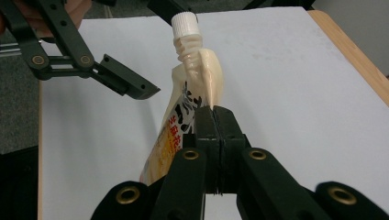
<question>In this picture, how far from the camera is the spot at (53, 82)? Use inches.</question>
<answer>It's roughly 10.3 in from the lens.</answer>
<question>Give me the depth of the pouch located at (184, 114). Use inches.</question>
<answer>It's about 5.3 in away.</answer>
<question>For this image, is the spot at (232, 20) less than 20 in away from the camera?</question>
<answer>yes</answer>
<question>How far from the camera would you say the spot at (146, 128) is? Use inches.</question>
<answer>It's about 9.8 in away.</answer>
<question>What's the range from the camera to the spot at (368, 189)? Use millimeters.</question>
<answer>The spot at (368, 189) sits about 250 mm away.</answer>
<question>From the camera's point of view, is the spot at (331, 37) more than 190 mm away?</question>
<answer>yes</answer>
